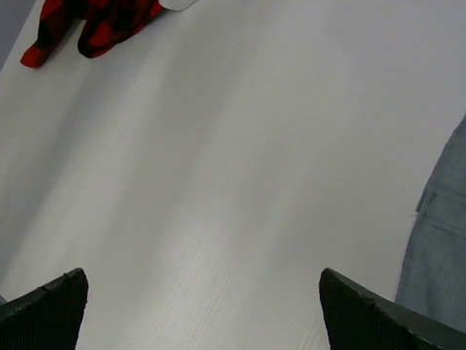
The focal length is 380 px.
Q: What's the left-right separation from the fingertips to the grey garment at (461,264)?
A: right: 19.6 centimeters
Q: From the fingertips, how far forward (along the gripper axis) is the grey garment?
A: 8.1 centimeters
